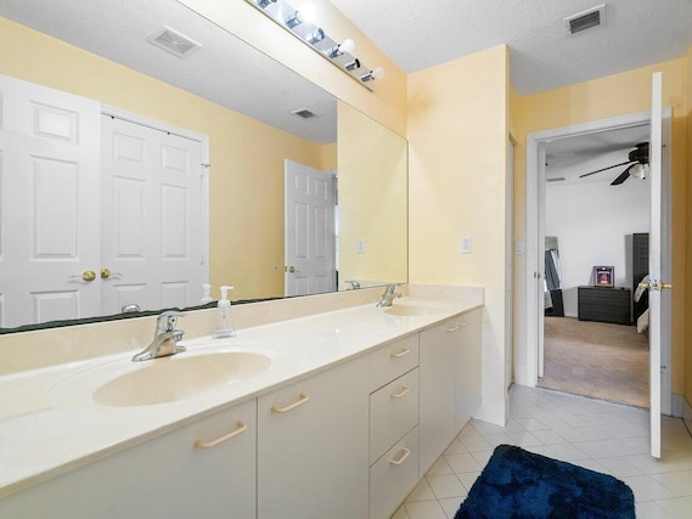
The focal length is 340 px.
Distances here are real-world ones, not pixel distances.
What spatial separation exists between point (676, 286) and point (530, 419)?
136 centimetres

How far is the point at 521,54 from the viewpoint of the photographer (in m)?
2.19

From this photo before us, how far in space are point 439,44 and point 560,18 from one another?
0.66 meters

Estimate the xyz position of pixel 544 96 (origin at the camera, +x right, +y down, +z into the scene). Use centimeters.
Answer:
(163, -134, 269)

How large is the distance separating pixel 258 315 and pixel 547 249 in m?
5.81

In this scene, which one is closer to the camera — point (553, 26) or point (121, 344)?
point (121, 344)

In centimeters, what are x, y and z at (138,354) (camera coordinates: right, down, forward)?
(-59, 27, 99)

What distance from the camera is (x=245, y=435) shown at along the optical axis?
750mm

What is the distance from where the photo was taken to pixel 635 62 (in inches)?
87.9

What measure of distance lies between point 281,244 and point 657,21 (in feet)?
8.01

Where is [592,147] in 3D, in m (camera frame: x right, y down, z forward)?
(2.84, -1.29, 3.75)

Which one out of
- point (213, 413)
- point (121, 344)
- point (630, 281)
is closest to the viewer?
point (213, 413)

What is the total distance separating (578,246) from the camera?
560cm

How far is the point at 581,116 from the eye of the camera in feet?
8.29

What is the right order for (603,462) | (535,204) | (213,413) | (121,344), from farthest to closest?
(535,204), (603,462), (121,344), (213,413)

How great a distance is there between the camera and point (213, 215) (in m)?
1.30

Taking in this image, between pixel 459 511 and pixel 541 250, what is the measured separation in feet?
7.14

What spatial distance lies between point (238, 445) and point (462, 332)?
1.45 meters

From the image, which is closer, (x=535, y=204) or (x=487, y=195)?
(x=487, y=195)

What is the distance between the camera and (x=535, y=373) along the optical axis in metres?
2.70

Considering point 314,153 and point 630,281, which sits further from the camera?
point 630,281

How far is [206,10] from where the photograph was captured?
126 centimetres

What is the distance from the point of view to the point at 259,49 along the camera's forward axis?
1.47 metres
